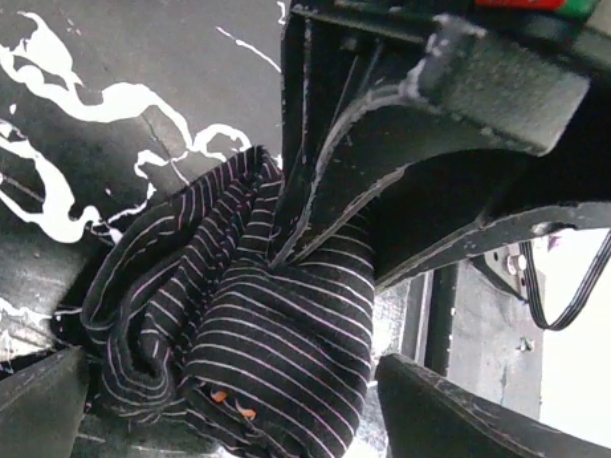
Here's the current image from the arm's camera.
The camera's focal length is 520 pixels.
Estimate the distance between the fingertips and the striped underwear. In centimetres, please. Looks like 0.8 cm.
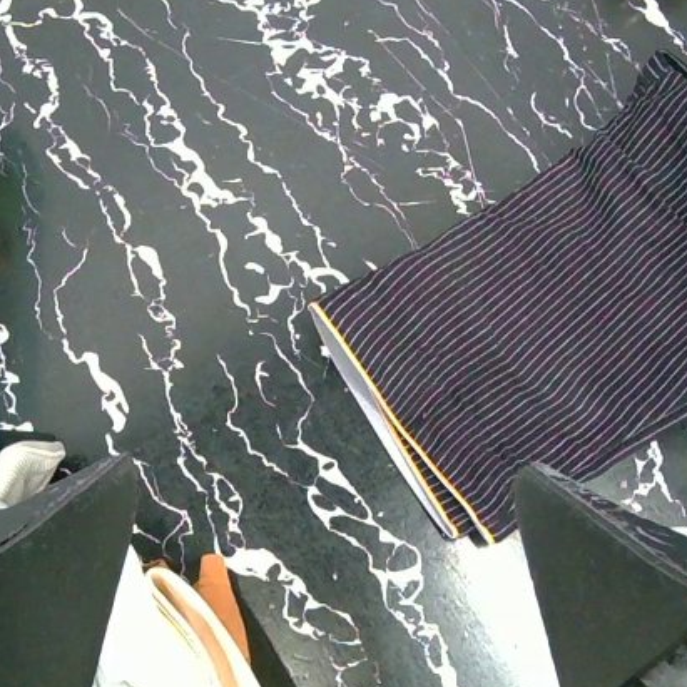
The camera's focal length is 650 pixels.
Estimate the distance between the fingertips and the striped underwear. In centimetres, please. Looks like 27.0 cm.
